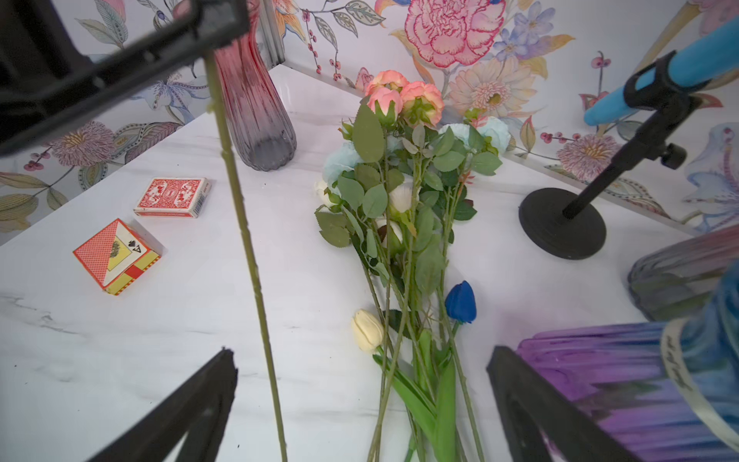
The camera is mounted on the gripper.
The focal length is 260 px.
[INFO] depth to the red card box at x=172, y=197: 409 mm.
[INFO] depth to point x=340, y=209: 389 mm.
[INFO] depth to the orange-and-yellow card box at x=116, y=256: 352 mm.
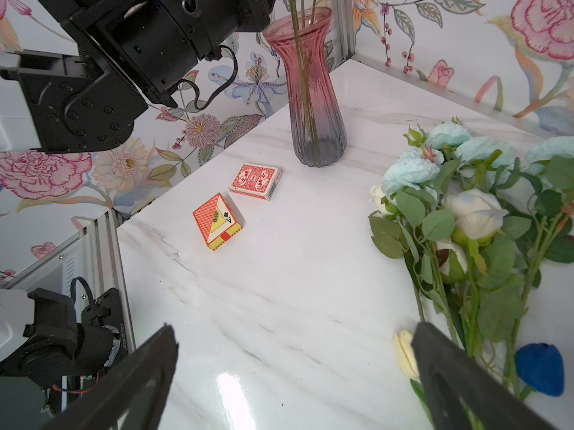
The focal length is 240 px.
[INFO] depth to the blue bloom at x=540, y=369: 227 mm.
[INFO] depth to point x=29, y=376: 306 mm.
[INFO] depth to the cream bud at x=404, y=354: 268 mm.
